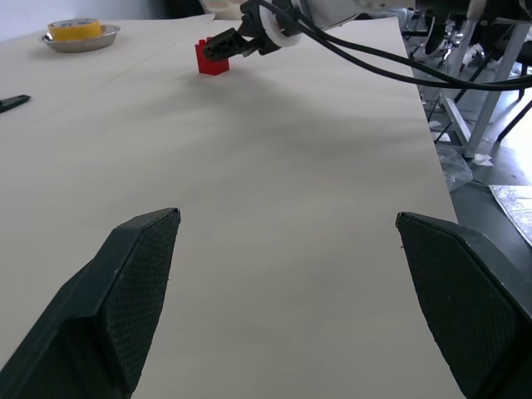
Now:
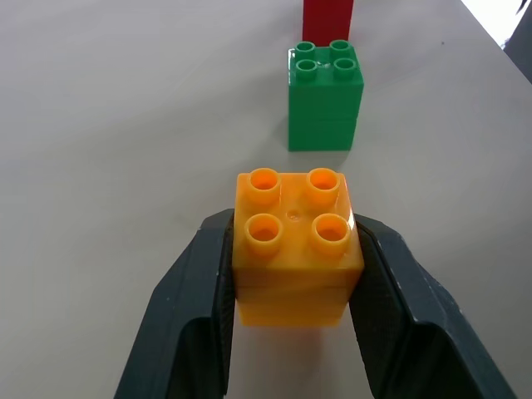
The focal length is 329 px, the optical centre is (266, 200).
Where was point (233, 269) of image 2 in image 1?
on the gripper
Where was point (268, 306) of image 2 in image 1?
out of view
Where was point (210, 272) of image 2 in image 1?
on the gripper
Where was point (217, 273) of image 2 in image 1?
on the gripper
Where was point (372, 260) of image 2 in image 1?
on the gripper
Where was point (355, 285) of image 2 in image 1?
on the gripper
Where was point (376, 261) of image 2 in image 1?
on the gripper
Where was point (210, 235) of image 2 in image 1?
on the gripper
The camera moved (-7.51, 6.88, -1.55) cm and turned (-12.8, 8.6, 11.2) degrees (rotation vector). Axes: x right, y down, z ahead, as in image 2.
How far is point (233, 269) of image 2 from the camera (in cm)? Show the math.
In image 1: it moves with the camera, so can't triangulate
Depth by eye ≈ 7.6 cm
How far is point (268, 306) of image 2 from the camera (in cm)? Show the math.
In image 1: out of view, so can't triangulate
Depth by eye ≈ 8.9 cm
